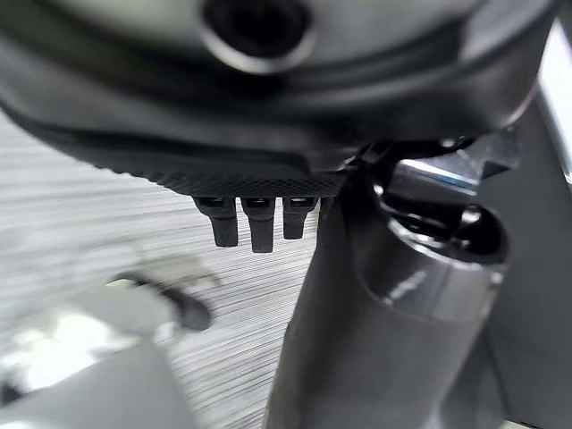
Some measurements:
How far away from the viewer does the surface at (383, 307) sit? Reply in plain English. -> It's roughly 8.2 centimeters from the lens.
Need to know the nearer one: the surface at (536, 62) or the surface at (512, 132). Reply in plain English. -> The surface at (536, 62) is nearer the lens.
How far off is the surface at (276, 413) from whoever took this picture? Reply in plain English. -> 11.9 centimeters from the camera.
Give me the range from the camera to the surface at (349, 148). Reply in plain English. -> Its depth is about 6.5 centimeters.
